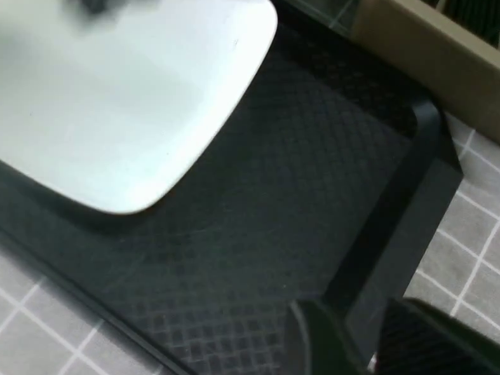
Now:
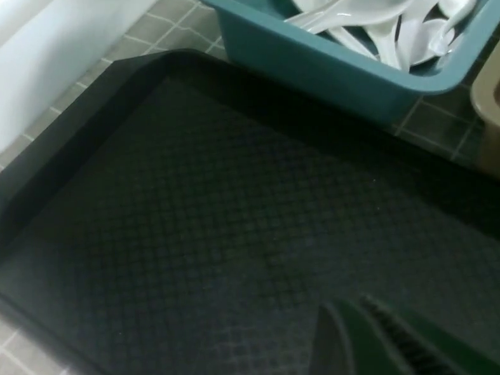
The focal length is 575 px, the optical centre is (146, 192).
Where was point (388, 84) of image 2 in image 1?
out of view
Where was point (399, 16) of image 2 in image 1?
out of view
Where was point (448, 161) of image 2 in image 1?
[325, 28]
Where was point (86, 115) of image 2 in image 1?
out of view
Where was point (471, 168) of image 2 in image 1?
[346, 38]
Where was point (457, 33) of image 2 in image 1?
out of view
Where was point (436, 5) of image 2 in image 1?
out of view
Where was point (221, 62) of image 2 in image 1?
out of view
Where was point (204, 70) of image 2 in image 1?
out of view
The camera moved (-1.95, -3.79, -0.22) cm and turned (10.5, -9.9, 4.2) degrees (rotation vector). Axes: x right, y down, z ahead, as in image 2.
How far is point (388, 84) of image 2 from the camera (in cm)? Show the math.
Same point in image 1: out of view, so can't triangulate
Estimated depth ~ 41.8 cm
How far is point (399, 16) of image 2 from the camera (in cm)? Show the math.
Same point in image 1: out of view, so can't triangulate
Estimated depth ~ 54.5 cm
